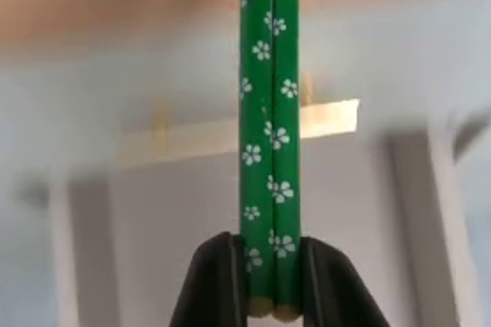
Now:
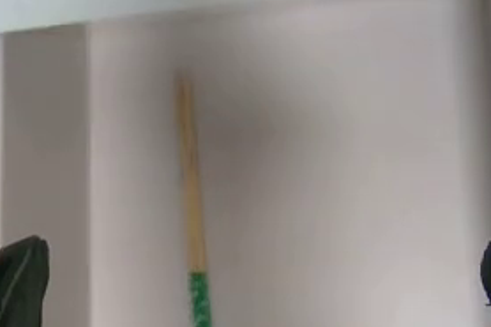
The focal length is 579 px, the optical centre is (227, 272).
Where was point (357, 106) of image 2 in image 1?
[307, 186]
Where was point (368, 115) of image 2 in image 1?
[315, 192]
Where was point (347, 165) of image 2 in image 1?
[303, 228]
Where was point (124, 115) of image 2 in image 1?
[136, 200]
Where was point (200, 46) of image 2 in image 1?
hidden
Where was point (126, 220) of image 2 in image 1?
[143, 278]
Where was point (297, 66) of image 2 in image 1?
hidden
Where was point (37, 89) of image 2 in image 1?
[81, 194]
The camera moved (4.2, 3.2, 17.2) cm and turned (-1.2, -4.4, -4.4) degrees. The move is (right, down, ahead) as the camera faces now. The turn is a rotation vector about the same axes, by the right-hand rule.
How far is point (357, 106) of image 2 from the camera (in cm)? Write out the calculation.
In image 1: (307, 186)
Lens distortion: small
Corrected for the turn = (307, 186) rotated by (1.2, 4.4, 4.4) degrees = (360, 180)
Shift in y = 180 - 106 = 74 px
Pixels from centre = 180 - 272 = -92 px
Depth = (focal length · move down - pixels from centre · move ahead) / shift = (579 · 3.2 - (-92) · 17.2) / 74 = (1852.8 - (-1582.4)) / 74 = 3435.2 / 74 = 46.4 cm
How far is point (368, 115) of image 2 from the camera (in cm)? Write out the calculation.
In image 1: (315, 192)
Lens distortion: small
Corrected for the turn = (315, 192) rotated by (1.2, 4.4, 4.4) degrees = (368, 187)
Shift in y = 187 - 115 = 72 px
Pixels from centre = 187 - 272 = -85 px
Depth = (focal length · move down - pixels from centre · move ahead) / shift = (579 · 3.2 - (-85) · 17.2) / 72 = (1852.8 - (-1462)) / 72 = 3314.8 / 72 = 46.0 cm
